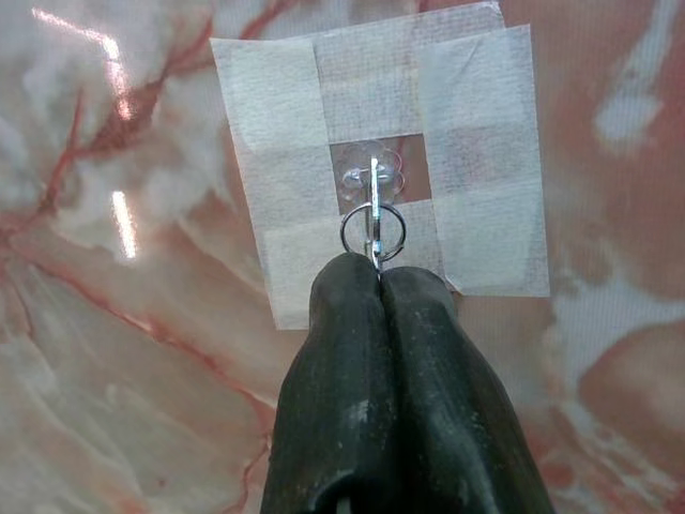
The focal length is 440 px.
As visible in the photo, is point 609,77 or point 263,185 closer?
point 609,77

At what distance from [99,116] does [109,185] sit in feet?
0.085

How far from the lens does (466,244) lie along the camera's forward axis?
14.3cm

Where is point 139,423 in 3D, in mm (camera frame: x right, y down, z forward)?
(-102, 84, 216)

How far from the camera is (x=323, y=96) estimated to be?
13.6 cm

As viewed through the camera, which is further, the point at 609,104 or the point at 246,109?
the point at 246,109

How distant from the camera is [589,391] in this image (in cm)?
15.5

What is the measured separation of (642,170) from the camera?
125 millimetres

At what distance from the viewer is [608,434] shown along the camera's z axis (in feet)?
0.523

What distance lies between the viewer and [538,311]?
0.481 feet

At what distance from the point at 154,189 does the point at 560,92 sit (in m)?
0.140

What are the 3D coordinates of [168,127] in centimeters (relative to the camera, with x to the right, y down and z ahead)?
(-6.3, -4.5, 15.5)

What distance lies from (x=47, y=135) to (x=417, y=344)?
0.174 metres

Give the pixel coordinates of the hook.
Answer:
(374, 185)

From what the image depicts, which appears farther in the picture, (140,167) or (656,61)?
(140,167)

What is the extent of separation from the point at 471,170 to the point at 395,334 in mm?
82

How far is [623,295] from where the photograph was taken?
0.139 m

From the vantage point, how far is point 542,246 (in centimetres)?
13.9
